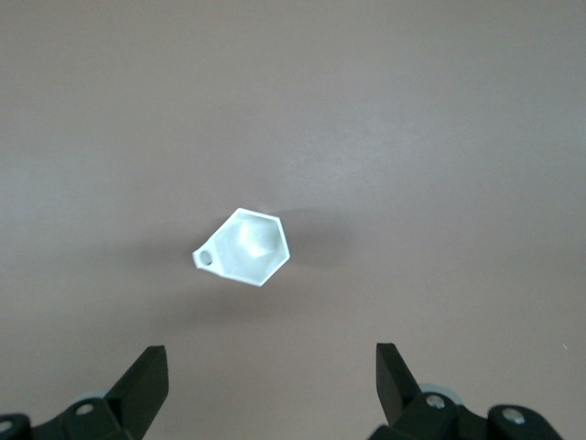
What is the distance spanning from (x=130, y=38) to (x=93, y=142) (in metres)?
0.145

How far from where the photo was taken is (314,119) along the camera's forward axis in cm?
46.5

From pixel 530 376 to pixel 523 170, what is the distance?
0.937ft

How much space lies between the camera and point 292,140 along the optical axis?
468 millimetres

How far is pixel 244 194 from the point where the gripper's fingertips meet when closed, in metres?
0.331

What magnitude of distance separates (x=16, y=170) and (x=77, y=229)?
11.5cm

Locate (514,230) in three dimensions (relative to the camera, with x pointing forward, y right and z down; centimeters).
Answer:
(47.3, 29.4, 1.2)

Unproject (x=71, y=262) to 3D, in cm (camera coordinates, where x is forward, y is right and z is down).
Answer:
(48.8, -31.0, 5.7)

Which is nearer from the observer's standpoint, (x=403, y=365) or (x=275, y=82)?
(x=403, y=365)

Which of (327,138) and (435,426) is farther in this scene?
(327,138)

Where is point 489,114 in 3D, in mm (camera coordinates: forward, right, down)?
(460, 254, -140)

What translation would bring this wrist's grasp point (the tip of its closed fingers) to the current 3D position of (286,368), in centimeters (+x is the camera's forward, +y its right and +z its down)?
(33.2, -0.2, 14.7)

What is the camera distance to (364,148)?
1.532 feet

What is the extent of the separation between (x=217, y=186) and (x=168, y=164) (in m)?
0.071

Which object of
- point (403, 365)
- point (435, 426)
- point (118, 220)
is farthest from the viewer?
point (118, 220)

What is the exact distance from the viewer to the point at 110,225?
483 millimetres

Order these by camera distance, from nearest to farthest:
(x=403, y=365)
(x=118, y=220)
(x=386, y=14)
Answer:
(x=403, y=365)
(x=386, y=14)
(x=118, y=220)

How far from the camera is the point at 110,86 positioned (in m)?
0.466

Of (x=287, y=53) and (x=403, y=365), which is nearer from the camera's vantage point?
(x=403, y=365)

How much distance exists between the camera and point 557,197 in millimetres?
468

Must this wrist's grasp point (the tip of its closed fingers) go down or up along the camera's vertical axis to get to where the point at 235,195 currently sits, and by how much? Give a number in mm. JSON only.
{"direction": "up", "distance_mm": 94}

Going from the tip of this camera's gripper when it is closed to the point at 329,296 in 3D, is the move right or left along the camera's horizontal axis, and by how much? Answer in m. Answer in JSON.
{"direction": "right", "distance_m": 0.057}

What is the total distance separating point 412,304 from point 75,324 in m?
0.472

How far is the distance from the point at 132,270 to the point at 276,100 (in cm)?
30.3

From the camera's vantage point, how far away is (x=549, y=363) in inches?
19.22

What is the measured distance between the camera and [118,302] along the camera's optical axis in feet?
1.614

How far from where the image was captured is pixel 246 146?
0.470 metres
